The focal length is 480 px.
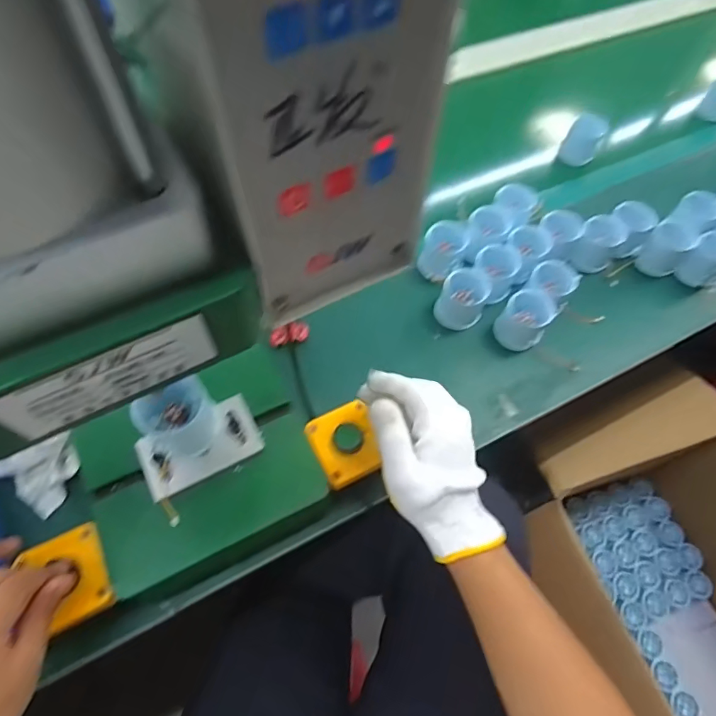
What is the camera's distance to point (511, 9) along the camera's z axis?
1679 millimetres

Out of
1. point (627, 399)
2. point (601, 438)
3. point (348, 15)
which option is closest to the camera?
point (348, 15)

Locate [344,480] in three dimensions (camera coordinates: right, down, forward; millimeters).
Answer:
(-12, 113, 442)

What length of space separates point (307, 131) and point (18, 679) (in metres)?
0.396

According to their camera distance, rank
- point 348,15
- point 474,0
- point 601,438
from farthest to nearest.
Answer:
point 474,0
point 601,438
point 348,15

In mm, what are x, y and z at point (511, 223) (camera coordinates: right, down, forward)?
(200, -175, 623)

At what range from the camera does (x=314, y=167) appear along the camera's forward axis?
0.170 m

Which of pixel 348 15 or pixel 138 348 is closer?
pixel 348 15

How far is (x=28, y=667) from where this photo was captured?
330 millimetres

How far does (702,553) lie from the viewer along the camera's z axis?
109.6cm

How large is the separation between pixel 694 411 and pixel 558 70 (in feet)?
5.091

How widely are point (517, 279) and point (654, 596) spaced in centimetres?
89.6

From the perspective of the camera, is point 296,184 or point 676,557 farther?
point 676,557

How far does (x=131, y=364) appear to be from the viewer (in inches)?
7.17

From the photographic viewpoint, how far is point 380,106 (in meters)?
0.163

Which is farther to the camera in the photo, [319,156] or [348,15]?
[319,156]

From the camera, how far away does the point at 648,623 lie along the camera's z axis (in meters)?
1.064

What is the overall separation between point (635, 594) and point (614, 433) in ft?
1.497

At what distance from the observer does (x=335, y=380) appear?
0.581 metres

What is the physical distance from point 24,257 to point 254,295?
0.259 feet

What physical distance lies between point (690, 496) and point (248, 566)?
1.069m

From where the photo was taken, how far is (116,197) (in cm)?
15.4

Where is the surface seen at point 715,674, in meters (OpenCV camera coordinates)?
(0.785, 0.695, 1.051)
